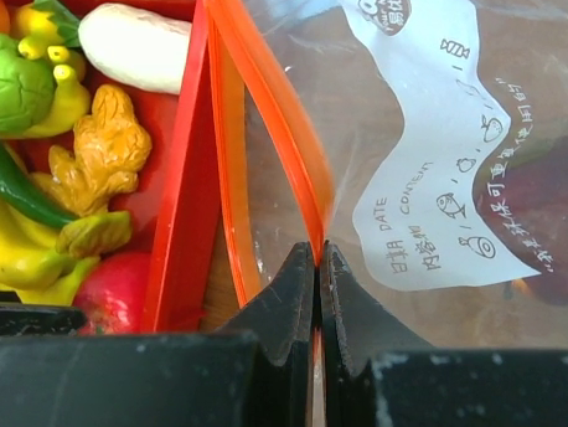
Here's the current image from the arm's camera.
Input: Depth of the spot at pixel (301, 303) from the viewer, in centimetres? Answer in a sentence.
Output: The range from the camera to the spot at pixel (301, 303) is 9.7 centimeters.
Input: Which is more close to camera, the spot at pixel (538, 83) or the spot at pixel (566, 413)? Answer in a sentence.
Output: Of the spot at pixel (538, 83) and the spot at pixel (566, 413), the shallower in depth is the spot at pixel (566, 413).
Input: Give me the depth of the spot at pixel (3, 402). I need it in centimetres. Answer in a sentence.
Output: The camera is separated from the spot at pixel (3, 402) by 3.2 centimeters.
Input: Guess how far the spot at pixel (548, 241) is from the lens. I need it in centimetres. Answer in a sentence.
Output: From the lens, the spot at pixel (548, 241) is about 26.4 centimeters away.
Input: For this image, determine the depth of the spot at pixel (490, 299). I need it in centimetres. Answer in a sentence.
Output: In camera coordinates, the spot at pixel (490, 299) has a depth of 27.5 centimeters.
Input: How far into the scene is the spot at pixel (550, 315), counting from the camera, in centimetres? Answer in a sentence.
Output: Measured from the camera, the spot at pixel (550, 315) is 26.6 centimeters away.
